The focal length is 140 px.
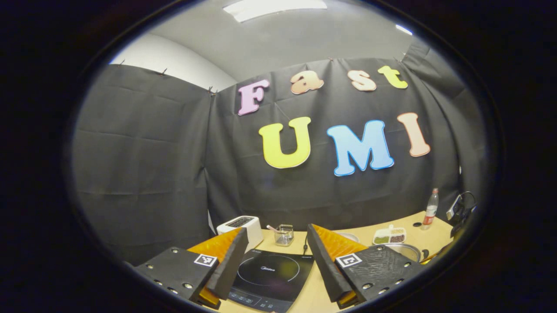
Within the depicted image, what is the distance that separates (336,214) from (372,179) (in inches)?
12.48

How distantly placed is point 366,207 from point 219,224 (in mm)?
1103

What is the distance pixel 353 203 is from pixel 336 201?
0.105 meters

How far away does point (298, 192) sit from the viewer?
0.815 m

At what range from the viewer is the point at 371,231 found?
54.3 cm

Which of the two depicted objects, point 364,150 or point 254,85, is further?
point 254,85

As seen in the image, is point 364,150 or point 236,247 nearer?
point 236,247

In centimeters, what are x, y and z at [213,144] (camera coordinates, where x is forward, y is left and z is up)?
(108.5, 55.5, 14.1)

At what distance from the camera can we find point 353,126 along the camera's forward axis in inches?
28.86

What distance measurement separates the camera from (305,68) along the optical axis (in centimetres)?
91.4

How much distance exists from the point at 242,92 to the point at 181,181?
0.989 meters

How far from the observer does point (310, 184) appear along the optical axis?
0.794 meters

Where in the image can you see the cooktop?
(272, 276)

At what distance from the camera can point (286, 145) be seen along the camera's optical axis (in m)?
0.882

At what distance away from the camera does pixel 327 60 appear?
842 millimetres

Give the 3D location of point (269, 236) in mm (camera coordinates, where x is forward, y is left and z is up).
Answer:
(742, 60, -543)

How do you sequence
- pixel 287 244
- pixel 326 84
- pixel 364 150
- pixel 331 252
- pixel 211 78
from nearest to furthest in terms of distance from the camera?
1. pixel 331 252
2. pixel 287 244
3. pixel 364 150
4. pixel 326 84
5. pixel 211 78

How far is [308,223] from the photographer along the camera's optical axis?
76.7 cm
